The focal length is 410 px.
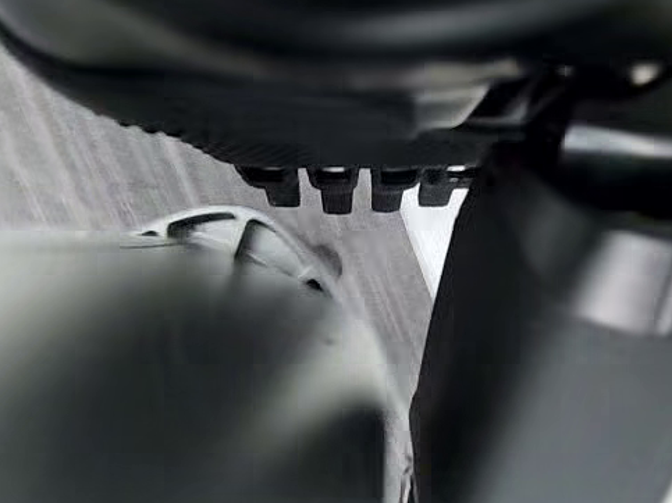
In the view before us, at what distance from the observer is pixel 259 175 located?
116 millimetres

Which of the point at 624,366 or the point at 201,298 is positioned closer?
the point at 624,366

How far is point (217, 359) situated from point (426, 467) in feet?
0.16

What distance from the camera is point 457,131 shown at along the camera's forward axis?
6.3 cm

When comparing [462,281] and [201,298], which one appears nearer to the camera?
[462,281]

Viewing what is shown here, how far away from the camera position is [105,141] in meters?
0.59

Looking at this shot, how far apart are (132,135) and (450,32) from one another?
2.071 ft

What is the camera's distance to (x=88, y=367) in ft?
0.25

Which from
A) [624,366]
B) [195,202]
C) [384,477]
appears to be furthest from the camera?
[195,202]

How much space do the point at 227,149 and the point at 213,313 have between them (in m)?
0.04

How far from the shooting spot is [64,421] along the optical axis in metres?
0.06

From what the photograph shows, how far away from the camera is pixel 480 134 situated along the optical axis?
6.3 centimetres

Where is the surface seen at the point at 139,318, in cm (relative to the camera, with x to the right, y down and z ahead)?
(-4.3, 1.5, 9.5)

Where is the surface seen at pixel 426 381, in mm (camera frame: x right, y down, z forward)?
(16, 23, 72)

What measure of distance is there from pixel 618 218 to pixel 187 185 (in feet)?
1.97

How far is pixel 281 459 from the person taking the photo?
0.225ft

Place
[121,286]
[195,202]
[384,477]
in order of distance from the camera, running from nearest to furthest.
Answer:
[384,477] < [121,286] < [195,202]

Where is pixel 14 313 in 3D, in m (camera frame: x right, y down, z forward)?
(-0.065, 0.013, 0.089)

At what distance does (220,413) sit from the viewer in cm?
7.5

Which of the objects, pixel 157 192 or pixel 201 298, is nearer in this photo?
pixel 201 298

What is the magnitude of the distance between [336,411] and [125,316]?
2.00 inches

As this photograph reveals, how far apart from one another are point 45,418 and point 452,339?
62 mm

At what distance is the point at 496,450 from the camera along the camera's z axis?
51 mm
